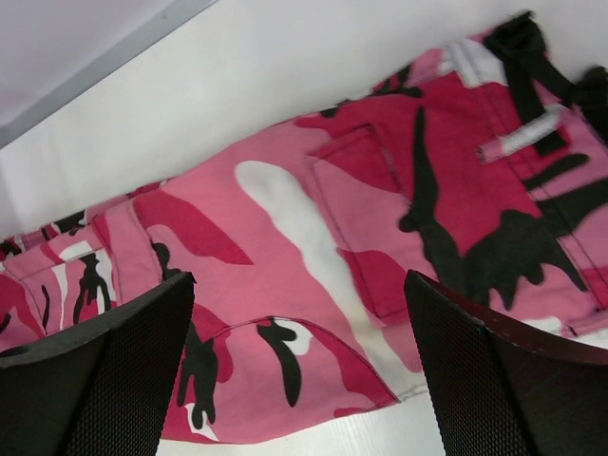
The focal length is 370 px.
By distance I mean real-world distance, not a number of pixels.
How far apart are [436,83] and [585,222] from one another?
0.380ft

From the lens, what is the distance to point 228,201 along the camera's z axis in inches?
11.38

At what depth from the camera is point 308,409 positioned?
27.7 cm

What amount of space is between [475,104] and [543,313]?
12.9 cm

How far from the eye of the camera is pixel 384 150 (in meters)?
0.24

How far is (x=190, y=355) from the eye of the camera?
330 millimetres

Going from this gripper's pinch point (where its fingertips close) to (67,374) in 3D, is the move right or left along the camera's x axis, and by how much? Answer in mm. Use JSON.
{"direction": "left", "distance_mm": 43}

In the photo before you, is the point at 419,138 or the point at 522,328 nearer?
the point at 522,328

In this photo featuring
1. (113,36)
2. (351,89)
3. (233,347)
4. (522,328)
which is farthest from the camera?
(113,36)

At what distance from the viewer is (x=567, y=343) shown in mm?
79

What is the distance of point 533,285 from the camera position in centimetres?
21.6

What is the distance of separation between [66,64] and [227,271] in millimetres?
288

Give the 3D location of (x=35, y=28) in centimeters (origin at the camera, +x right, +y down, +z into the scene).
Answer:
(-23.8, -17.8, 32.8)

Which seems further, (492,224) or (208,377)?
(208,377)

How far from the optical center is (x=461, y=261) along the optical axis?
0.23 meters

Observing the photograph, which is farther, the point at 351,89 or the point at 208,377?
the point at 208,377

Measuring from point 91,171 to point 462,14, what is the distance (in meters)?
0.37

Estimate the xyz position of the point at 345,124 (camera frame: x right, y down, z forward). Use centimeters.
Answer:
(2.8, -6.8, 24.4)

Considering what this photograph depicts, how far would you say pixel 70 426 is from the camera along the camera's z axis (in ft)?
0.23

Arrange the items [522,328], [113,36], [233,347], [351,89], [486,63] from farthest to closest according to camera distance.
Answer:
[113,36]
[233,347]
[351,89]
[486,63]
[522,328]

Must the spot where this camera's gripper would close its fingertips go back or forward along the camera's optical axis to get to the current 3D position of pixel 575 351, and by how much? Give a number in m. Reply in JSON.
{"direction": "back", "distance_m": 0.078}

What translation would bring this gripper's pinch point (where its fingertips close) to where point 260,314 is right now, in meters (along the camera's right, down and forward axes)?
(-0.032, 0.049, 0.151)

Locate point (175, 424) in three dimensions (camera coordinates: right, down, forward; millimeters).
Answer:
(-112, 172, 324)

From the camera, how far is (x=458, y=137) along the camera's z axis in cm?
22.2

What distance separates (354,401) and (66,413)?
0.23m

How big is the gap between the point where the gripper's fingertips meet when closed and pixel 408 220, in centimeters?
11.8

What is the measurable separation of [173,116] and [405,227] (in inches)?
9.23
